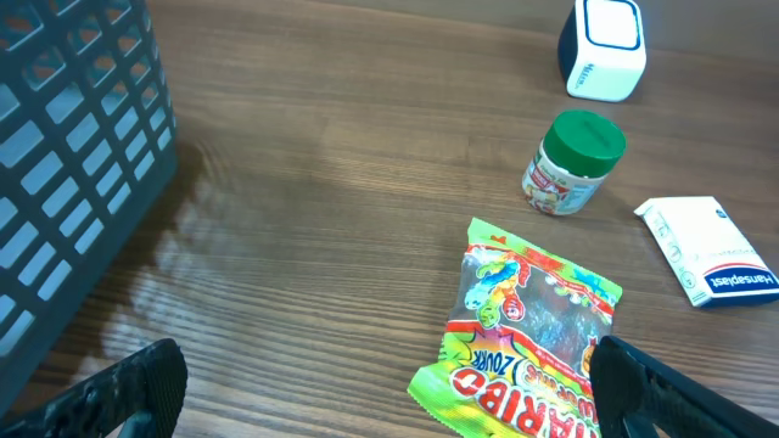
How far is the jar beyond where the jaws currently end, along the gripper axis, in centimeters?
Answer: 26.2
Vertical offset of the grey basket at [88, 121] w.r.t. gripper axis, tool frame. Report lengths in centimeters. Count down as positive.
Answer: -1.8
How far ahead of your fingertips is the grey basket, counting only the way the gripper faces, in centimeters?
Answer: 18.6
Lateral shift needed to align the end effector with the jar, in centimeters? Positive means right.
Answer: +16.5
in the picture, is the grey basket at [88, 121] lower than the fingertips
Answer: no
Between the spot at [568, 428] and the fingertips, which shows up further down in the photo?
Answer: the spot at [568, 428]
